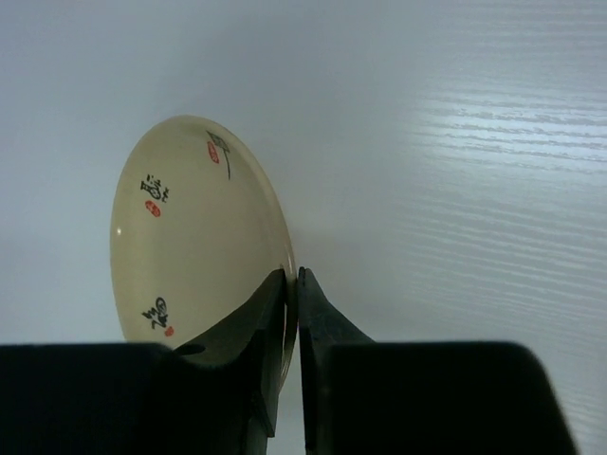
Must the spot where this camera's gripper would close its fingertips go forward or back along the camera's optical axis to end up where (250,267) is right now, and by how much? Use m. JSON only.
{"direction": "forward", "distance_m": 0.037}

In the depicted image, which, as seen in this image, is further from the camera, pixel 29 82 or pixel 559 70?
pixel 29 82

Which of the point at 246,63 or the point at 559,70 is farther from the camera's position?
the point at 246,63

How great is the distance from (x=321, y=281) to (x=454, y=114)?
104 mm

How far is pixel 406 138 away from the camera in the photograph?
0.600ft

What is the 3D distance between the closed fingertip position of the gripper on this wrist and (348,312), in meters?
0.057

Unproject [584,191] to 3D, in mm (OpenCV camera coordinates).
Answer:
(126, -18, 167)

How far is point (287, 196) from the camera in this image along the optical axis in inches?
7.76

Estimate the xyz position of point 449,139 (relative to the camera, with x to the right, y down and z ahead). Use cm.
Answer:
(6.9, -4.3, 17.9)

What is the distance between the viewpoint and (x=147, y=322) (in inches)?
8.20

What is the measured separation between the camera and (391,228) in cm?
18.7

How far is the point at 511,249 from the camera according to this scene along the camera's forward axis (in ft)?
0.576

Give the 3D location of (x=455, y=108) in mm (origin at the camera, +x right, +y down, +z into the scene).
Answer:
(71, -58, 177)

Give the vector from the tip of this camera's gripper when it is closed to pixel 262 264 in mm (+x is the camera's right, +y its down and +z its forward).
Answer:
(-16, -2, 34)

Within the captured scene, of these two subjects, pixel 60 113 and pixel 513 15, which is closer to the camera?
pixel 513 15

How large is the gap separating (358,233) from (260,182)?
57mm

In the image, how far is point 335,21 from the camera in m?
0.187

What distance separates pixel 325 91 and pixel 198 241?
10.1cm

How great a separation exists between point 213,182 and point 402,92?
10.2 centimetres

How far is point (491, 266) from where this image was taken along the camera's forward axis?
0.584 ft

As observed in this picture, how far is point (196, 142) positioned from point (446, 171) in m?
0.121

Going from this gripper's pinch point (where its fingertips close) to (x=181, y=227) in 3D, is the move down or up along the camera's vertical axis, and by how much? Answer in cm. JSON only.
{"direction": "up", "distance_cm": 2.1}

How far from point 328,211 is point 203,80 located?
0.328 feet

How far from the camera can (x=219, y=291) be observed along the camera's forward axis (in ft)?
0.634

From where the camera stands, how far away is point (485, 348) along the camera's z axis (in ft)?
0.109
